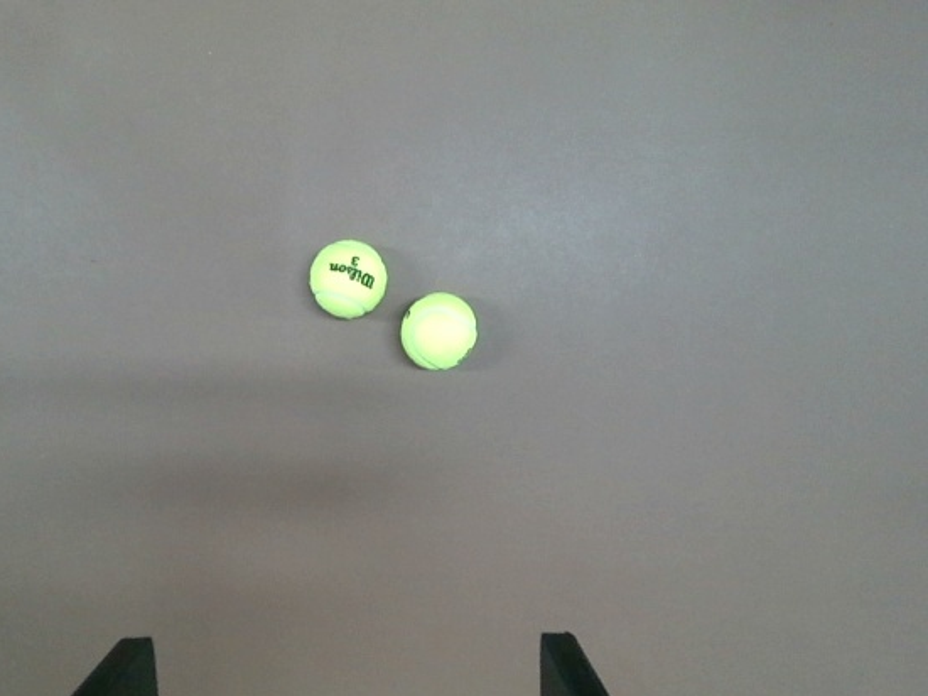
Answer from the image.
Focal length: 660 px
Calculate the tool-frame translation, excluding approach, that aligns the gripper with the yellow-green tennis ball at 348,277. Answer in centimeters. left 2.3, then up 12.4
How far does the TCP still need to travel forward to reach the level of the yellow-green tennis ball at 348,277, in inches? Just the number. 16.1
